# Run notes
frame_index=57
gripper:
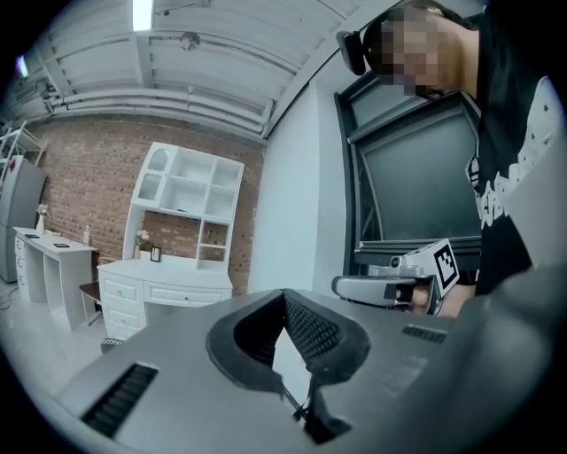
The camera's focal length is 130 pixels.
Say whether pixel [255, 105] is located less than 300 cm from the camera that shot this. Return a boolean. True
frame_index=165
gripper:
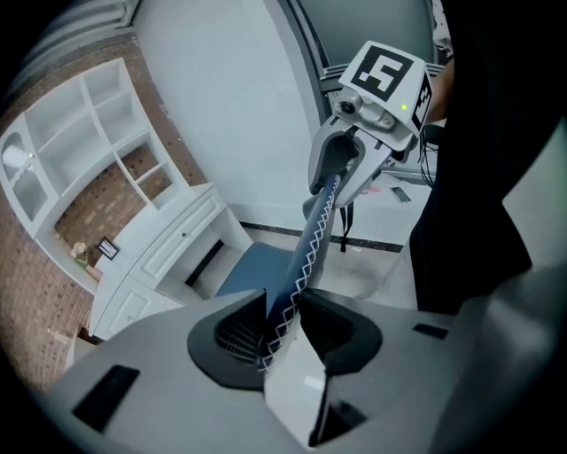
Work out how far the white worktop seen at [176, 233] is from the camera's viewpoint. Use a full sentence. Seen from the camera, the white worktop seen at [176, 233] lies at a depth of 55 cm.
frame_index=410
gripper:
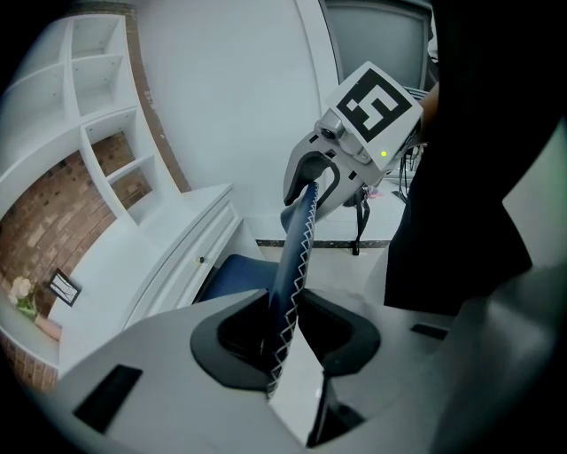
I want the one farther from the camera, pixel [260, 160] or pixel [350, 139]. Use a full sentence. As for pixel [260, 160] and pixel [350, 139], the farther away is pixel [260, 160].
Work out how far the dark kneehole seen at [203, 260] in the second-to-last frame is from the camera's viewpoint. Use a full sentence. As far as I can tell, the dark kneehole seen at [203, 260] in the second-to-last frame is 128 cm from the camera.
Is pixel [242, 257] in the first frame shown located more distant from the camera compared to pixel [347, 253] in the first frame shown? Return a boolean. True
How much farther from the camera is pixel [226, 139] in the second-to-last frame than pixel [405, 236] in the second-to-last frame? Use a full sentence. Behind pixel [405, 236] in the second-to-last frame, at a greater camera distance, sits pixel [226, 139] in the second-to-last frame, by 12 cm.
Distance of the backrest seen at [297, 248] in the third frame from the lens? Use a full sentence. Along the camera's viewing axis, the backrest seen at [297, 248] in the third frame is 12 cm out.
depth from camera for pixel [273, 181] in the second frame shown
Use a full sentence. Pixel [273, 181] in the second frame shown sits 90 cm from the camera.
